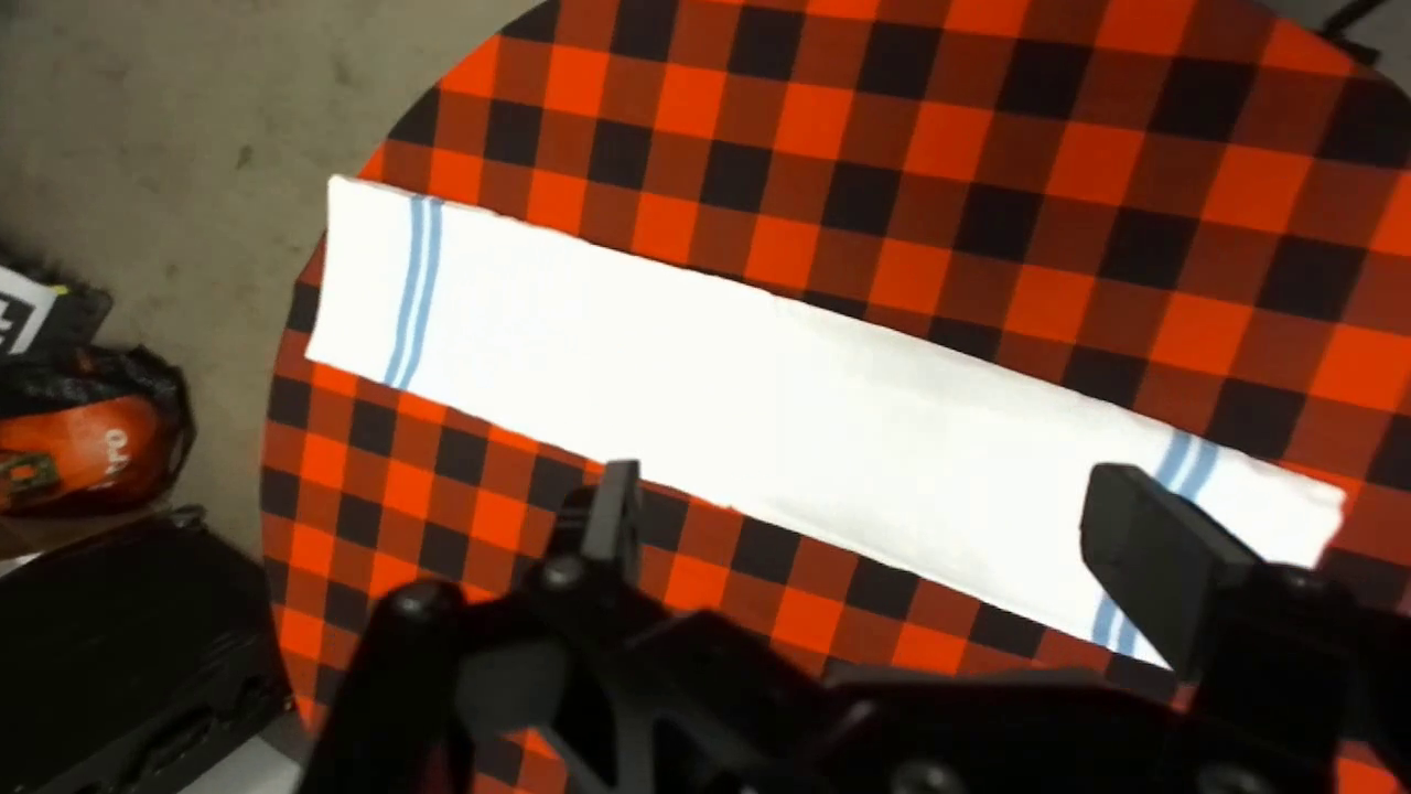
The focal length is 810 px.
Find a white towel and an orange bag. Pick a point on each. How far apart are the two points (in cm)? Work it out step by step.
White towel: pixel (869, 439), depth ≈ 52.2 cm
Orange bag: pixel (95, 409), depth ≈ 154.1 cm
Offset in the image plane ≈ 126.4 cm
Depth offset = 154.1 - 52.2 = 101.9 cm
Distance = sqrt(offset in the image plane^2 + depth offset^2) = sqrt(126.4^2 + 101.9^2) = 162.4 cm
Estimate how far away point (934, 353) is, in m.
0.501
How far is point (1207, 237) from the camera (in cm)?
44.8
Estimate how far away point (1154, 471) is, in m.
0.475
